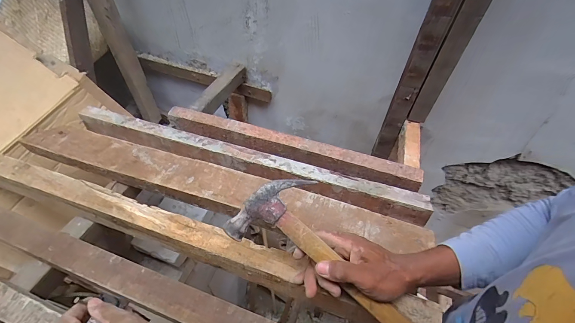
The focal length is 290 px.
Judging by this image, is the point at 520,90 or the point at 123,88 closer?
the point at 520,90

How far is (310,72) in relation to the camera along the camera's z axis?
87.8 centimetres

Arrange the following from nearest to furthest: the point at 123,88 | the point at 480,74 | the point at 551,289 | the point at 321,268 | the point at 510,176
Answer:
the point at 551,289
the point at 321,268
the point at 480,74
the point at 510,176
the point at 123,88

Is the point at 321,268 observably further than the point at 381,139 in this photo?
No

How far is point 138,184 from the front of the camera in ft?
1.861

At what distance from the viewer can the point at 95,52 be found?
0.876 m

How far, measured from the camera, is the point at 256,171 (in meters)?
0.589

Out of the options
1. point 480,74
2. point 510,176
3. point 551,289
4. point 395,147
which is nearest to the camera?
point 551,289

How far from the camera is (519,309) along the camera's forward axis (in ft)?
0.798

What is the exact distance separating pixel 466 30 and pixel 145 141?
2.276ft

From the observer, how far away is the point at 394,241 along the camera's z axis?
46.9 centimetres

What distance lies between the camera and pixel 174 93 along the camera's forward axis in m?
1.122

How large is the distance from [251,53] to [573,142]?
35.26 inches

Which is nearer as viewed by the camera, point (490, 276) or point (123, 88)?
point (490, 276)

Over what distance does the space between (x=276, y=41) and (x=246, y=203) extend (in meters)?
0.600

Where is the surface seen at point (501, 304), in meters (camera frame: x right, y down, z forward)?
(0.204, 0.137, 0.277)

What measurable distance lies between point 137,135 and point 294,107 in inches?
19.94

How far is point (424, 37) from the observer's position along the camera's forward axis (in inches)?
23.20

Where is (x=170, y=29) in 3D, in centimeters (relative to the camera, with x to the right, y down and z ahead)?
(-37.2, -42.0, 92.1)

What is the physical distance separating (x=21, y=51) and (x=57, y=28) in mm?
120

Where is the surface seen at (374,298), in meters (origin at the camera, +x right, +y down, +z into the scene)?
(0.105, 0.167, 0.352)

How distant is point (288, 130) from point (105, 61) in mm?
650

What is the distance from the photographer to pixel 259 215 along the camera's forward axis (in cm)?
36.6
